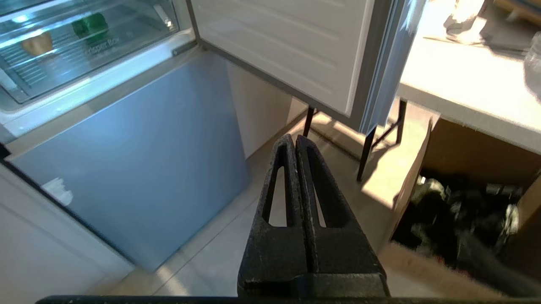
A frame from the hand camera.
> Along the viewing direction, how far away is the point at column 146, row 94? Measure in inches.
29.2 in
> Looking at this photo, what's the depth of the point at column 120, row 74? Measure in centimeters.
72.9 cm
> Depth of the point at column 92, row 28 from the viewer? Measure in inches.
25.5 in
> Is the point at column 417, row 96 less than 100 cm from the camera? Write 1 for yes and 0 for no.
1
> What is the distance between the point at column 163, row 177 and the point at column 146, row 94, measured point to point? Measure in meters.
0.312 m
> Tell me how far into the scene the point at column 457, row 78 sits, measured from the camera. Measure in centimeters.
56.0 cm
